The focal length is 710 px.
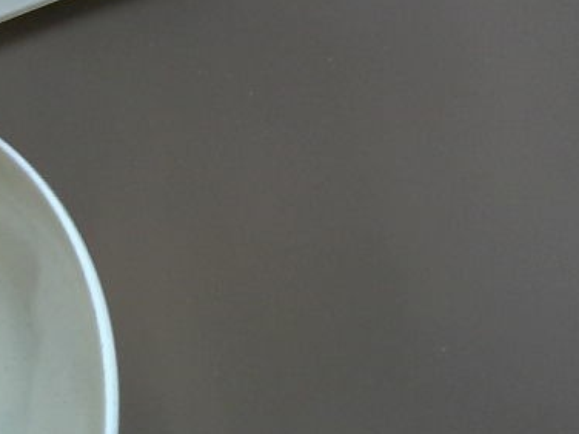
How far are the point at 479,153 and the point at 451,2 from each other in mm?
72

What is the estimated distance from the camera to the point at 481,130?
329 millimetres

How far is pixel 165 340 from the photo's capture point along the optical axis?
0.363 meters

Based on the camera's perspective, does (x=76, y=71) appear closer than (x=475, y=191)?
No

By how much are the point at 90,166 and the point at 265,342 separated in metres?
0.128

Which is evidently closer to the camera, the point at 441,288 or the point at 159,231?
the point at 441,288

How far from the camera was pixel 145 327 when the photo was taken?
0.365 metres

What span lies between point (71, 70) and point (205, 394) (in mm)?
181

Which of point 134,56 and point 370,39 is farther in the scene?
point 134,56

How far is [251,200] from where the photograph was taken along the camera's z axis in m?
0.352

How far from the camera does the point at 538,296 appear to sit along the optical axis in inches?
12.86

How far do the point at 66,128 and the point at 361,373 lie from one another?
0.195 meters

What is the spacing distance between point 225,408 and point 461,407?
0.371ft

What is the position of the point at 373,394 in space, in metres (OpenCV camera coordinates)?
(0.040, 0.084, 0.343)

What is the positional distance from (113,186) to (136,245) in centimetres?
3.3

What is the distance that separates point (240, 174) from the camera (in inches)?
13.88

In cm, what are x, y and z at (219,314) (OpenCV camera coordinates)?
(-3.5, 4.9, 35.7)

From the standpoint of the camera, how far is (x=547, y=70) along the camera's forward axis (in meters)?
0.322

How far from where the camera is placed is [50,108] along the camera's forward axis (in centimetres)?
37.2

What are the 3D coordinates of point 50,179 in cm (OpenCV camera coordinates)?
(-12.7, -2.0, 37.4)

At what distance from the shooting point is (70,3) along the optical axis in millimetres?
369
